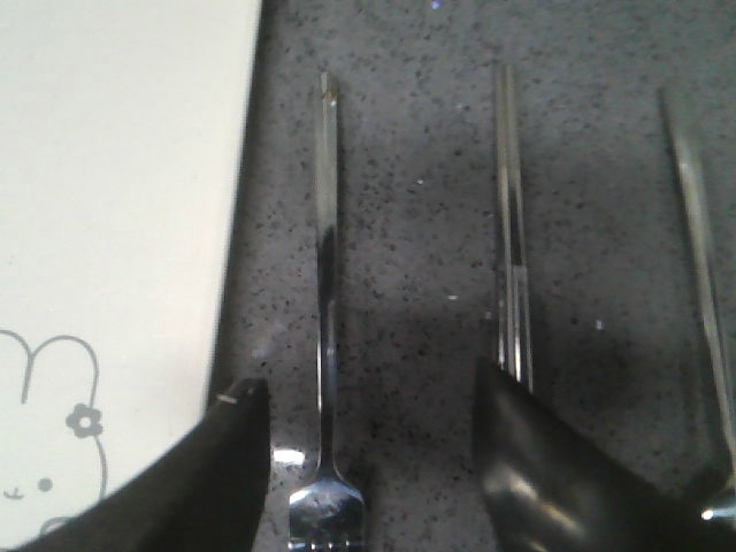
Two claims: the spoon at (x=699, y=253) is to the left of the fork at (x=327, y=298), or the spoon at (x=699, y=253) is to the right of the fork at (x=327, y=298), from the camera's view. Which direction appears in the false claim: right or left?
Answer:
left
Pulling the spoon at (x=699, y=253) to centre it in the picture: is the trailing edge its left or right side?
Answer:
right
